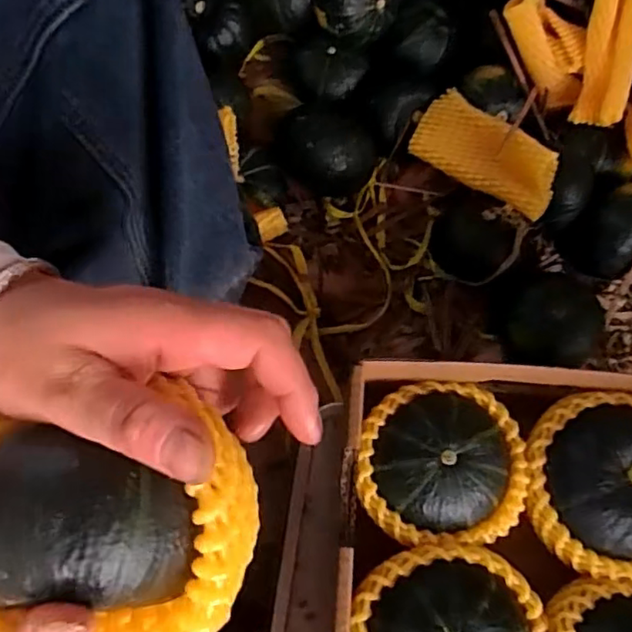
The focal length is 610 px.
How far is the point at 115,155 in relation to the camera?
36.9 cm

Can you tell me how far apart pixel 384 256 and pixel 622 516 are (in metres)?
0.315

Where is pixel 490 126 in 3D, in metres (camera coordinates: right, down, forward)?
(0.157, -0.170, 0.560)

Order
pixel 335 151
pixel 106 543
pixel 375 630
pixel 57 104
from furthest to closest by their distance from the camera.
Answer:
pixel 335 151, pixel 375 630, pixel 57 104, pixel 106 543

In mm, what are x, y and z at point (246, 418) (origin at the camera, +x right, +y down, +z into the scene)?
(-28, 41, 241)

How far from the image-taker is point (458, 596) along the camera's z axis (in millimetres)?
365

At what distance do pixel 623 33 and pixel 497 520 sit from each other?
44.1cm

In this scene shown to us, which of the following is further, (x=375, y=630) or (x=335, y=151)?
(x=335, y=151)

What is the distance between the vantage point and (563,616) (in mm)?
377

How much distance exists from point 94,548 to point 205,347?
2.89 inches

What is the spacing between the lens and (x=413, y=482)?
0.392 metres

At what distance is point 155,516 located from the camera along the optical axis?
0.194m

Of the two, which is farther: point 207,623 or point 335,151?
point 335,151

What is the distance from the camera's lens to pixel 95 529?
0.184 meters

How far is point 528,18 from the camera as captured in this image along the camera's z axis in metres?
0.568

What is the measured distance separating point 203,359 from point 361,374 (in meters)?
0.184

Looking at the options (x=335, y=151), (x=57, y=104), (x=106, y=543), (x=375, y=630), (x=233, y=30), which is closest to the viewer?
(x=106, y=543)

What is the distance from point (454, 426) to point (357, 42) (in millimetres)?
399

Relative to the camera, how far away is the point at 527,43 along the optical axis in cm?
58.0

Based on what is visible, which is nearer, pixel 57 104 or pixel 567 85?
pixel 57 104

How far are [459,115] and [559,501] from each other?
359mm

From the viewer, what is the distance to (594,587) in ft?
1.260

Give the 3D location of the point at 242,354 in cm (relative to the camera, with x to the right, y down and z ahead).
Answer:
(-2.6, 1.4, 21.6)
